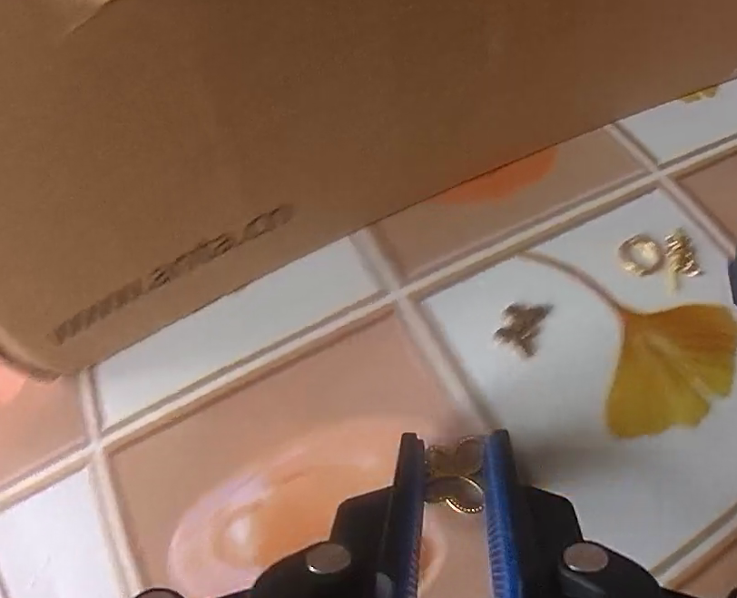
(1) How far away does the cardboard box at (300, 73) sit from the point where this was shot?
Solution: Roughly 4.5 in from the viewpoint.
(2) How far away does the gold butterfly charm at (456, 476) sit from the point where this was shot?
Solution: Roughly 4.7 in from the viewpoint.
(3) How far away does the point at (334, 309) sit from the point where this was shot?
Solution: Roughly 6.0 in from the viewpoint.
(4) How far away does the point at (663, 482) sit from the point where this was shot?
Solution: Roughly 4.4 in from the viewpoint.
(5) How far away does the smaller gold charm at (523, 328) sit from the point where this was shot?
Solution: Roughly 5.5 in from the viewpoint.
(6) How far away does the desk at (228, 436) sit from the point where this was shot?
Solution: Roughly 5.4 in from the viewpoint.
